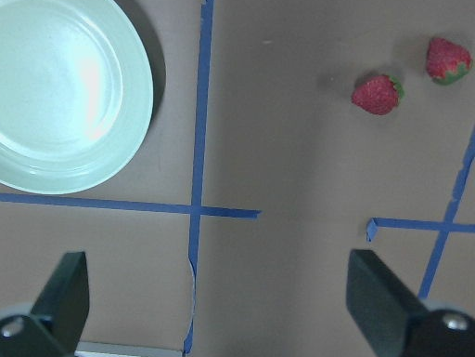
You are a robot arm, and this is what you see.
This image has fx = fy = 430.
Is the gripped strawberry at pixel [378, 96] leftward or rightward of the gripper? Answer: right
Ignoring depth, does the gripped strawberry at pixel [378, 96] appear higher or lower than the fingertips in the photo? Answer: higher
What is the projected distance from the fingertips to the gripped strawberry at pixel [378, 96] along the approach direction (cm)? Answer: 19.2
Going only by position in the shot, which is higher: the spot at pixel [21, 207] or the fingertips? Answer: the spot at pixel [21, 207]
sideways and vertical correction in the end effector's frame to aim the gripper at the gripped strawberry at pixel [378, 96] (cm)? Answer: right 13.4, then up 4.7
